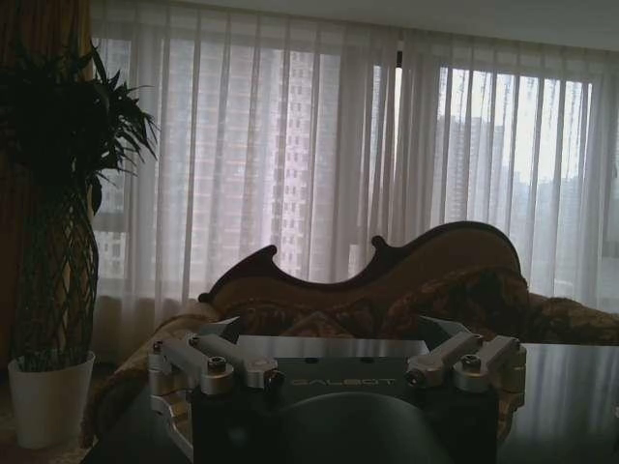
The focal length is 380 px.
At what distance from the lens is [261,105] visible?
8.002ft

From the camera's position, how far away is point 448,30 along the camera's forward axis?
7.702 feet

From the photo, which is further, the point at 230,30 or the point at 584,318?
the point at 230,30

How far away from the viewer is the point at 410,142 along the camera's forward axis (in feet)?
8.47

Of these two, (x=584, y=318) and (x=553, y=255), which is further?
(x=553, y=255)

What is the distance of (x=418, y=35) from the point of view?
2559mm

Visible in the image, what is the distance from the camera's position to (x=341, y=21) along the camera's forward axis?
2455 millimetres

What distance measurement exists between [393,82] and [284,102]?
746 millimetres

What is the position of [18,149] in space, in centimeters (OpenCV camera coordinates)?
(-121.2, -36.8, 157.6)

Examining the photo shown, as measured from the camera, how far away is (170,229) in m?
2.40

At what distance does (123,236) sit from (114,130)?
88.1 centimetres

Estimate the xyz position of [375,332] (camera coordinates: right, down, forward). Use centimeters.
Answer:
(29.8, 42.9, 172.7)

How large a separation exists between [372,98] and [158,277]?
1.82 m

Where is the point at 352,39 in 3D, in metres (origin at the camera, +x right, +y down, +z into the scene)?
(0.280, -1.303, 2.488)

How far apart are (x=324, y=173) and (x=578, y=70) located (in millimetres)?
1977

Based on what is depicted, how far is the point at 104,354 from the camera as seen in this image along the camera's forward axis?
7.867 feet

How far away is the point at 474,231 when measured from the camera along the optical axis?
199.2 cm

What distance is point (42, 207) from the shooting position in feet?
5.34

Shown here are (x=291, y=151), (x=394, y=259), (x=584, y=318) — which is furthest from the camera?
(x=291, y=151)

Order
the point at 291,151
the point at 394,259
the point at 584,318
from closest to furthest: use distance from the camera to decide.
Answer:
the point at 584,318, the point at 394,259, the point at 291,151

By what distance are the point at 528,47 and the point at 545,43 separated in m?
0.12

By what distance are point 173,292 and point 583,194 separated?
292.2 cm
